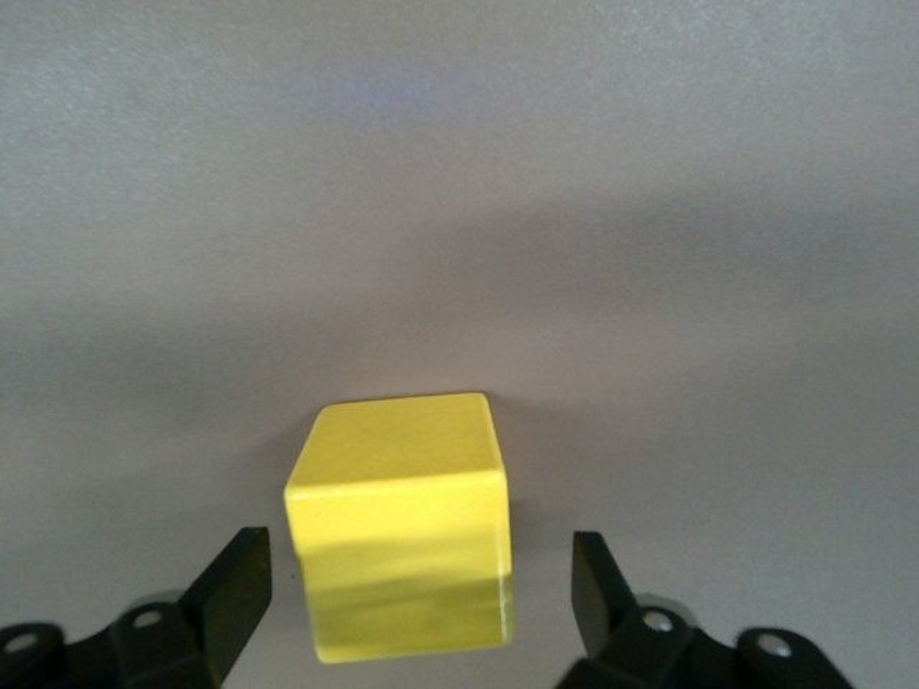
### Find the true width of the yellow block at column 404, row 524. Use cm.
Around 5.1 centimetres.

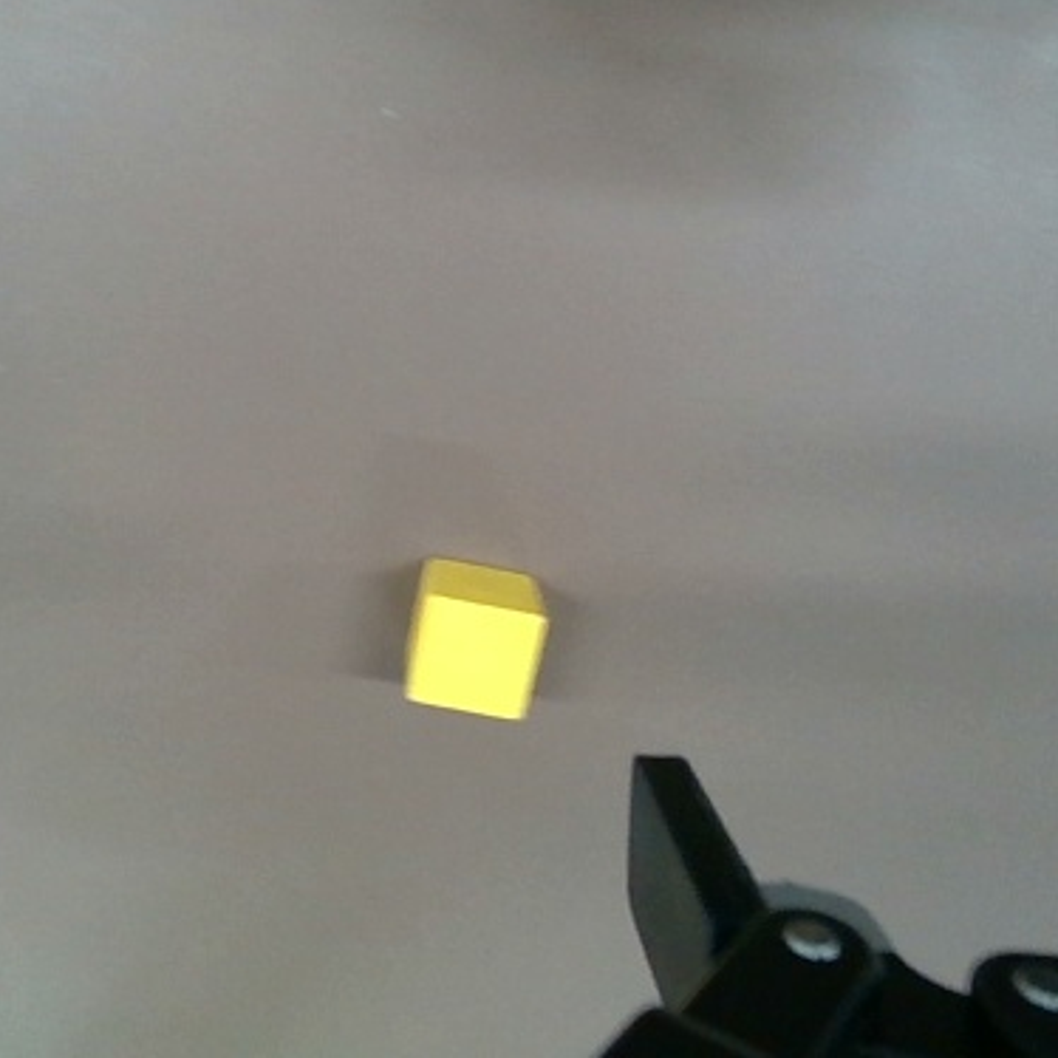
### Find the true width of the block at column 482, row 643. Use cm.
Around 5.7 centimetres.

